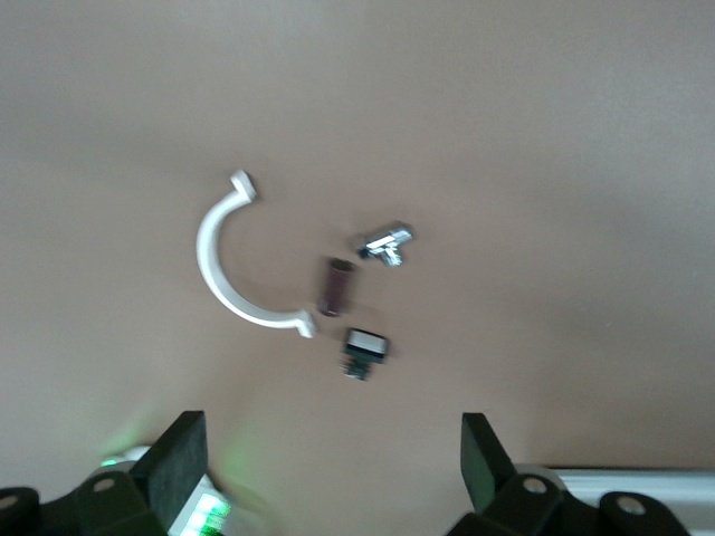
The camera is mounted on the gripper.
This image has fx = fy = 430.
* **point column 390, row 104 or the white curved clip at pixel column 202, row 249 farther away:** The white curved clip at pixel column 202, row 249.
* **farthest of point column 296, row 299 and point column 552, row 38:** Point column 296, row 299.
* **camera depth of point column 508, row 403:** 21.3 inches.
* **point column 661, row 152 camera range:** 16.0 inches.
